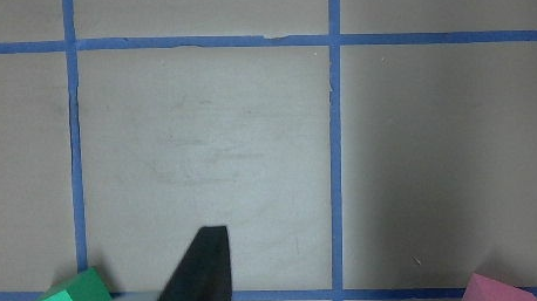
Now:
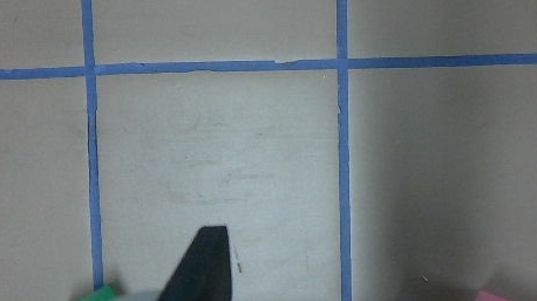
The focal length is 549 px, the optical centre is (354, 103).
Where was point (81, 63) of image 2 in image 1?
[61, 38]
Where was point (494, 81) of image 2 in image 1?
[491, 59]
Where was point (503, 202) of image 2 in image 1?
[499, 183]
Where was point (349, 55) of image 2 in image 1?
[342, 31]
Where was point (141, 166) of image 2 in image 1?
[125, 146]
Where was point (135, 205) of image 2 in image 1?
[119, 185]
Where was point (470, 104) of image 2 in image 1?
[466, 83]
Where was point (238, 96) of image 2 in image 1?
[226, 73]
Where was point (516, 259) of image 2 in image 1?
[511, 241]
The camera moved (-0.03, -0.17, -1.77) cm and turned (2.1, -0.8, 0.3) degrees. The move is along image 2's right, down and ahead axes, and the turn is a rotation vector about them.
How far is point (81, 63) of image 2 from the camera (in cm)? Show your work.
Same point in image 1: (61, 38)
Lens distortion: small
Without the rotation = (61, 38) rotated by (-2.1, 0.8, -0.3) degrees = (72, 60)
Disparity in x = 72 − 81 = -9 px, too small to triangulate
Depth by eye ≈ 51.7 cm
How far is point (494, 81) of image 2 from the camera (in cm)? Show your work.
Same point in image 1: (491, 59)
Lens distortion: small
Without the rotation = (491, 59) rotated by (-2.1, 0.8, -0.3) degrees = (499, 78)
Disparity in x = 499 − 494 = 5 px, too small to triangulate
Depth by eye ≈ 50.8 cm
